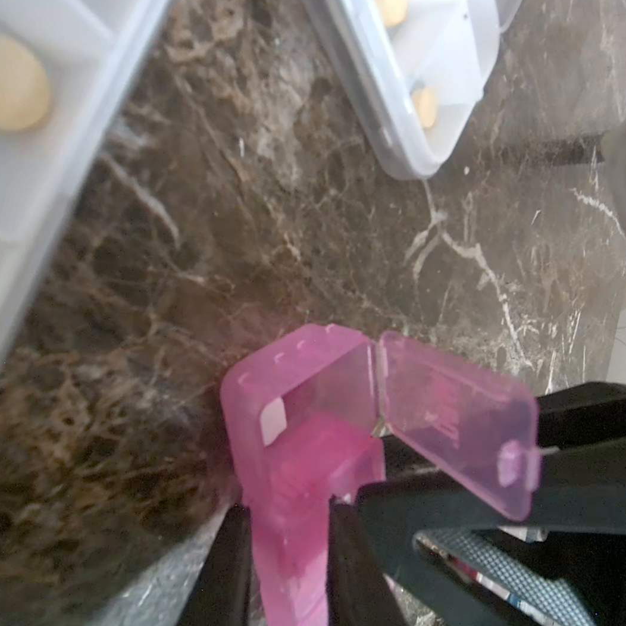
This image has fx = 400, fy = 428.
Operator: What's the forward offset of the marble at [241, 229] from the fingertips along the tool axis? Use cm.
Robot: 3.0 cm
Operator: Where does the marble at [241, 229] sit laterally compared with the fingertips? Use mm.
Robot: left by 11 mm
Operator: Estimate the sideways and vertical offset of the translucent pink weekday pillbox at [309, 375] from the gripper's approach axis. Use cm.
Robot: right by 0.5 cm, up by 3.2 cm
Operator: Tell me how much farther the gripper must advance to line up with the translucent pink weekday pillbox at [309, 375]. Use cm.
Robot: 1.4 cm
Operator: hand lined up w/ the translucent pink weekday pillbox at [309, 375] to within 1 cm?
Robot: no
